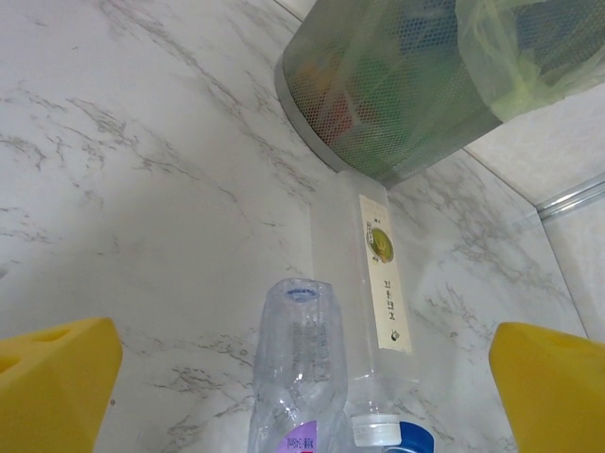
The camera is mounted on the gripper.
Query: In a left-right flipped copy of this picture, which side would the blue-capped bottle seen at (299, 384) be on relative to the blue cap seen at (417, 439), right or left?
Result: right
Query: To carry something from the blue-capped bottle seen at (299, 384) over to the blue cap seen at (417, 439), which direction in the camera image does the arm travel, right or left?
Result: right
